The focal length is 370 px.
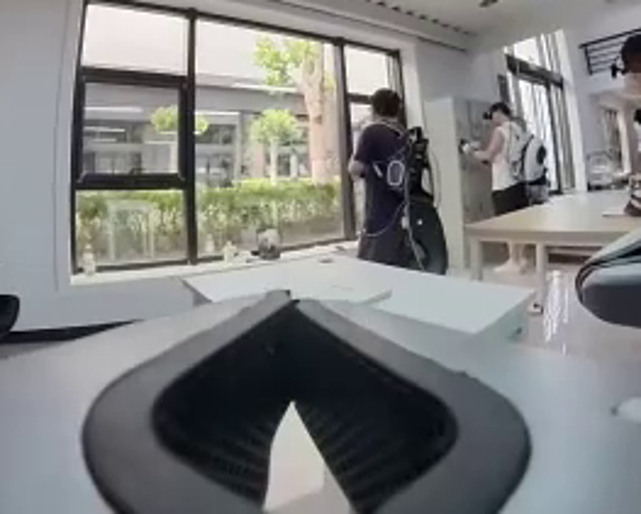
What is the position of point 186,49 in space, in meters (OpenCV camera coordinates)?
(-1.155, -1.707, 2.635)

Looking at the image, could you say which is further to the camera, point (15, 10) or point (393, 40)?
point (393, 40)

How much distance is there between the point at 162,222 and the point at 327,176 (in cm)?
174.5

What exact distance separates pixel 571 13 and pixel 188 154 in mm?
4510

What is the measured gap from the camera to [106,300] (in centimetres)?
248.4

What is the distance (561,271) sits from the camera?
3.49 meters

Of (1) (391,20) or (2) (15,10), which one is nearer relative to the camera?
(2) (15,10)

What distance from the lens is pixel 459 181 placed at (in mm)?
3848

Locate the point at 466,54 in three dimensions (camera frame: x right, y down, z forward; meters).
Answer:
(2.140, -2.675, 4.438)

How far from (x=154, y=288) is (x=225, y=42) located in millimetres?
2235

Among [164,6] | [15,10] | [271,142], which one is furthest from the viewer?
[271,142]

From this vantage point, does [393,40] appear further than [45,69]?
Yes

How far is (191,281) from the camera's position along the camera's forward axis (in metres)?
1.14

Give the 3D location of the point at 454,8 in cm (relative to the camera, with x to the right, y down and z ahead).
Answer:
(165.4, -273.6, 346.4)

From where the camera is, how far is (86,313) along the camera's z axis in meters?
2.42

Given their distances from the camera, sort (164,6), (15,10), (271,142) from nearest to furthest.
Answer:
(15,10)
(164,6)
(271,142)

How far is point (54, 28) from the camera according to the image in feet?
6.02

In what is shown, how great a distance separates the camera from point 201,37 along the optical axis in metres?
2.72

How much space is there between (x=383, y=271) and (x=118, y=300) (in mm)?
2122

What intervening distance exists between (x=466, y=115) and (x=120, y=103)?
140.42 inches

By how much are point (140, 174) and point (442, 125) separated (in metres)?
3.16

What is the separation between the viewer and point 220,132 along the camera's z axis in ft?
9.94

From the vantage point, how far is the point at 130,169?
2638mm
